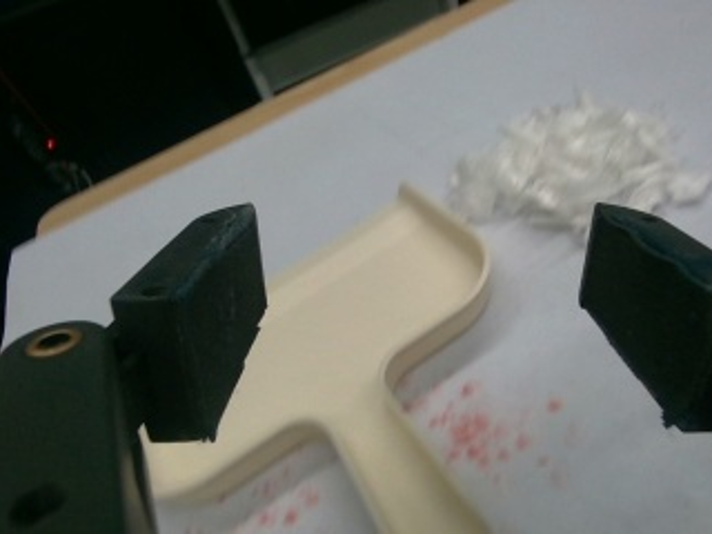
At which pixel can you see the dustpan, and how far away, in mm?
(x=372, y=323), 225 mm
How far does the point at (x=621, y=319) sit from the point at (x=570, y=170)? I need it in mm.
187
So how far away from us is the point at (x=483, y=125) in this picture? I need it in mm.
315
